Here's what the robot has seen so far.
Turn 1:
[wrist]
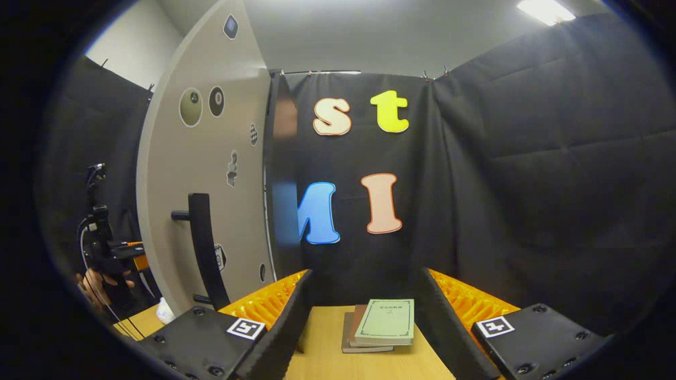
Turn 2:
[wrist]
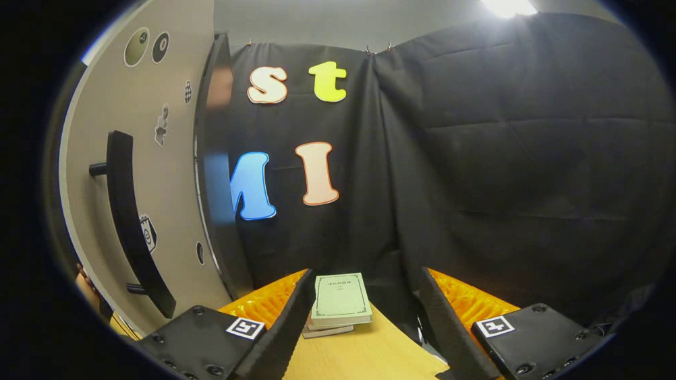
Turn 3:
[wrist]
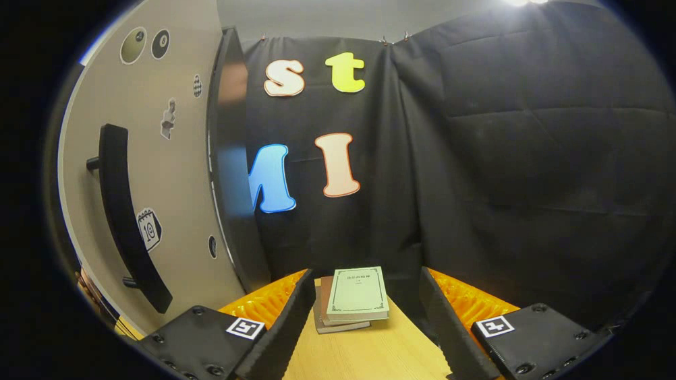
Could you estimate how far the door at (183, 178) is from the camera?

10.1 inches

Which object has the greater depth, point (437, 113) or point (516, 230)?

Point (437, 113)

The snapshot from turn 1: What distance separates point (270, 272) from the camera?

17.2 inches

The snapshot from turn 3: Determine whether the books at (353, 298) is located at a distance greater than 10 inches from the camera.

Yes

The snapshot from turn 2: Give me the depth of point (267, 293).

4.5 inches

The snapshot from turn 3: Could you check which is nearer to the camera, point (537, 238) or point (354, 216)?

Point (537, 238)

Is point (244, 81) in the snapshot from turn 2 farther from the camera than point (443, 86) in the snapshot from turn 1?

No

